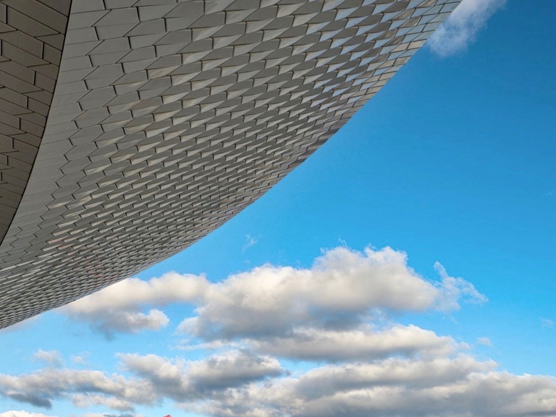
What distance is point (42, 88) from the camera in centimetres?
734

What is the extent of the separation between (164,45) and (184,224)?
31.8 feet

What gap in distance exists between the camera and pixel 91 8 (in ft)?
18.0

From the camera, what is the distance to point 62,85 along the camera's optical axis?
6519mm

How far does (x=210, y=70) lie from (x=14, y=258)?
7.84 metres

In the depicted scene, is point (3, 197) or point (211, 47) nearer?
point (211, 47)

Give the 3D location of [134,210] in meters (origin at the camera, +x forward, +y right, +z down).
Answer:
(13.45, -3.29, 0.05)

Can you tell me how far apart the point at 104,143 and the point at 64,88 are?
2402 mm

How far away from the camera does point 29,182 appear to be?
898cm

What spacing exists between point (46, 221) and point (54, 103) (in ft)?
17.8

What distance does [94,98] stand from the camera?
286 inches

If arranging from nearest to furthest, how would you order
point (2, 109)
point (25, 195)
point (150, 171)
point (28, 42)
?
point (28, 42), point (2, 109), point (25, 195), point (150, 171)

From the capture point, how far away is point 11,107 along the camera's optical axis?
7696 mm

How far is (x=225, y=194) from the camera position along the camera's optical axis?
48.2ft

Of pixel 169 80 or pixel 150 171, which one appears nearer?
pixel 169 80

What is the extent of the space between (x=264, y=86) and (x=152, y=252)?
33.8 ft

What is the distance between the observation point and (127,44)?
255 inches

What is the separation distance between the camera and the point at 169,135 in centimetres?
989

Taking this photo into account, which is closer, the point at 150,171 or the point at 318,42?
the point at 318,42

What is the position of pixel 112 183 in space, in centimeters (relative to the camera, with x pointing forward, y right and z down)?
(1108, -315, -48)

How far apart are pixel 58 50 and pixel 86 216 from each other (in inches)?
247

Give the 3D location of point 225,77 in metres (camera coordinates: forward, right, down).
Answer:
(8.57, -0.77, -1.87)

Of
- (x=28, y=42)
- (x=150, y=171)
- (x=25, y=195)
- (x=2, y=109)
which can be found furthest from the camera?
(x=150, y=171)
